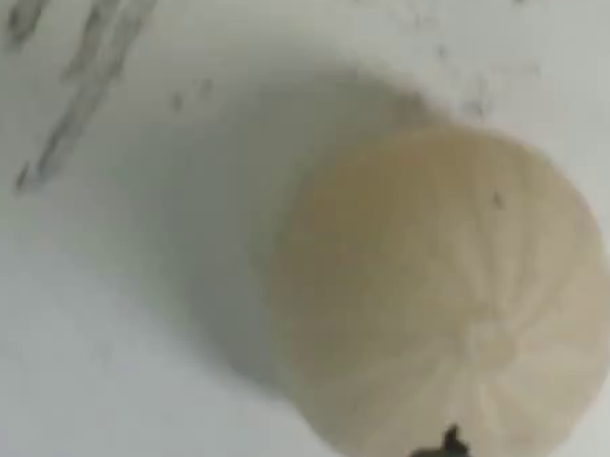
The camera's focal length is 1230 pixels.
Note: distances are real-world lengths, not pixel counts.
Euclidean the point at (509, 315)–the point at (609, 212): 0.052 m.
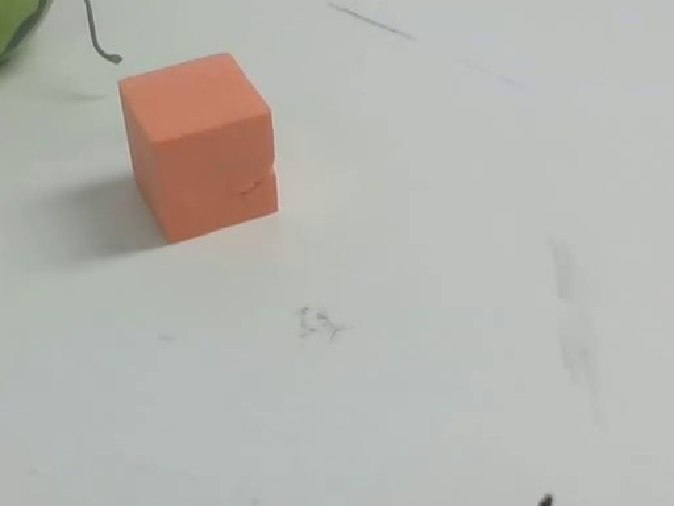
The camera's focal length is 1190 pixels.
Euclidean the point at (254, 45)–the point at (188, 465): 0.188 m.
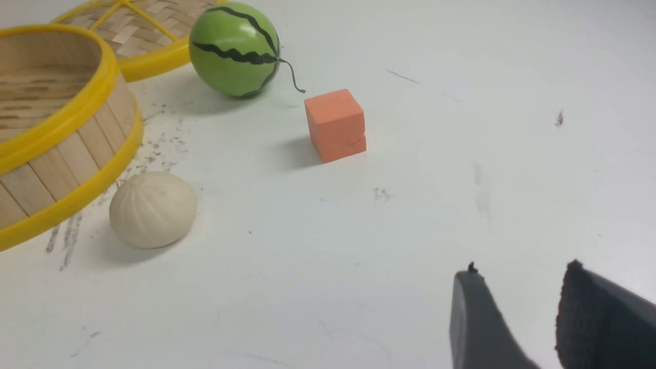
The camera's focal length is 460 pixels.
Euclidean the point at (223, 125)–the point at (332, 195): 0.132 m.
